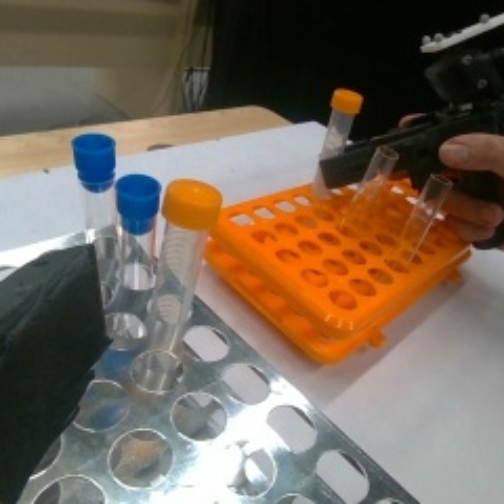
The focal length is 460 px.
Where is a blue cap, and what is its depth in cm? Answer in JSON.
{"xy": [139, 187], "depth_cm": 16.8}
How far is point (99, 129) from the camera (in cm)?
50.8
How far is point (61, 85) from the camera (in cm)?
215.0
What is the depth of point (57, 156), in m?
0.44
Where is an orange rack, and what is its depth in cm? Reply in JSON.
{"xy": [324, 278], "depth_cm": 28.5}
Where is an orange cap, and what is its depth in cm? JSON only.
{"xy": [192, 208], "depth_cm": 16.0}
